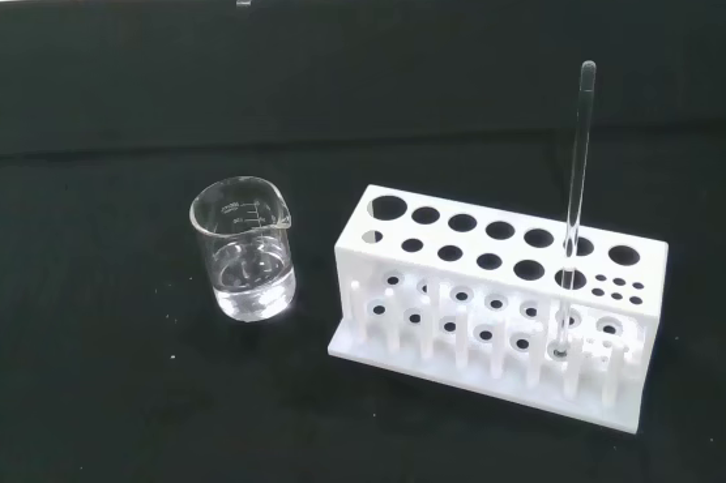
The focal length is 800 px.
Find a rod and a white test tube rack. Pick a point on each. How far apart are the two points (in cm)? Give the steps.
Rod: at (589, 68), depth ≈ 45.3 cm
White test tube rack: at (453, 296), depth ≈ 57.1 cm
Gap in the image plane ≈ 16.5 cm
Depth gap = 57.1 - 45.3 = 11.8 cm
Total distance = √(gap in the image plane² + depth gap²) = √(16.5² + 11.8²) = 20.3 cm
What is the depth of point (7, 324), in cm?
63.7
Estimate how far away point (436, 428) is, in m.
0.556
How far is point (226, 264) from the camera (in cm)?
59.7
